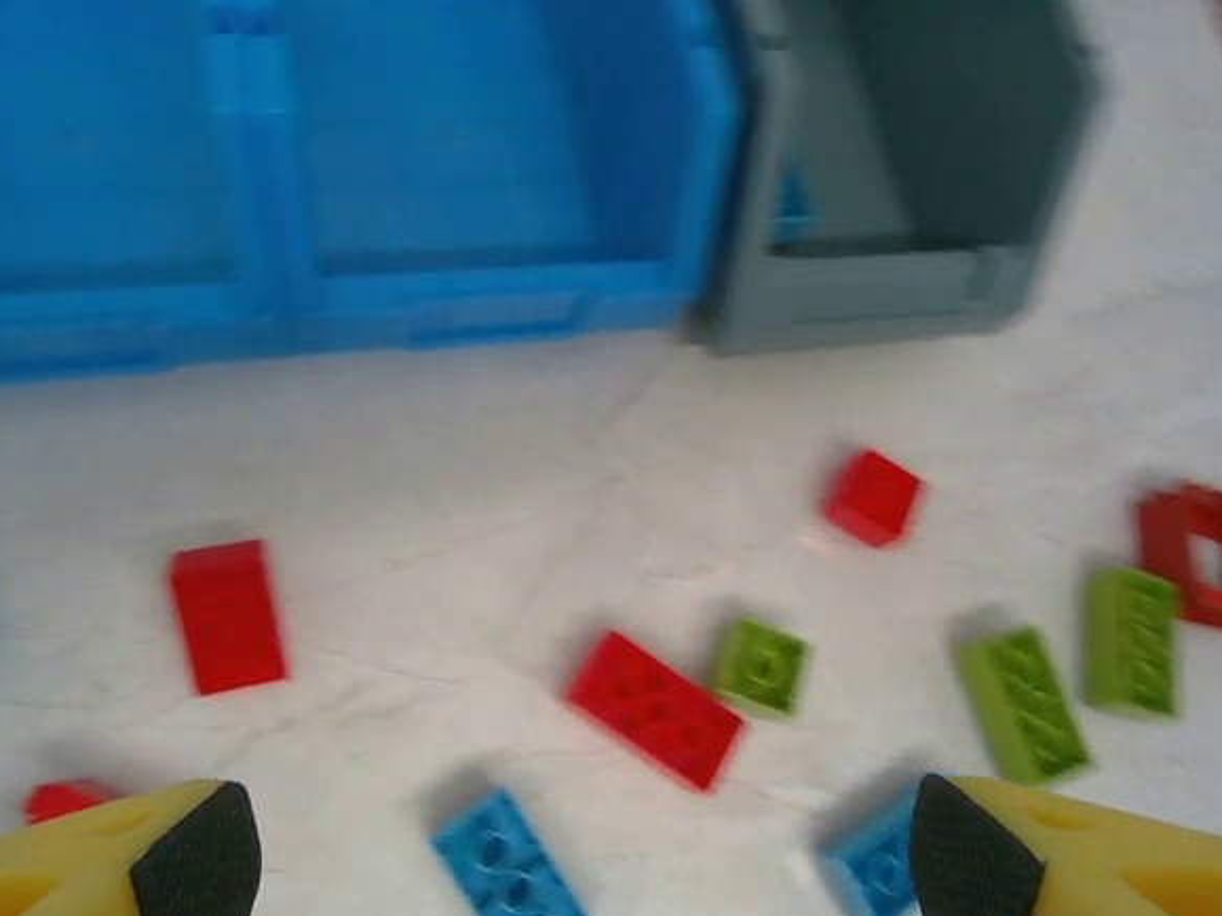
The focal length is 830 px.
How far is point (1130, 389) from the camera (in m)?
0.44
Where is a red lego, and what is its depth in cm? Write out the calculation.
Pixel: (627, 691)
Edge pixels: (587, 663), (725, 756)
Span in the image = √((725 - 587)² + (756 - 663)²) = 166 px
Real span ≈ 6.2 cm
Distance = focal length × real span / span in the image = 830 × 6.2 / 166 = 31.0 cm
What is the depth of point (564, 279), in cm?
30.5
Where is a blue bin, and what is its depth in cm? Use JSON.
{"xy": [159, 184], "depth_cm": 33.3}
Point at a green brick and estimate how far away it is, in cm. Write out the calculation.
Pixel: (1022, 708)
Edge pixels: (994, 639), (1051, 779)
Span in the image = √((1051 - 994)² + (779 - 639)²) = 151 px
Real span ≈ 6.2 cm
Distance = focal length × real span / span in the image = 830 × 6.2 / 151 = 34.1 cm
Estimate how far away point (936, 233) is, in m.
0.41
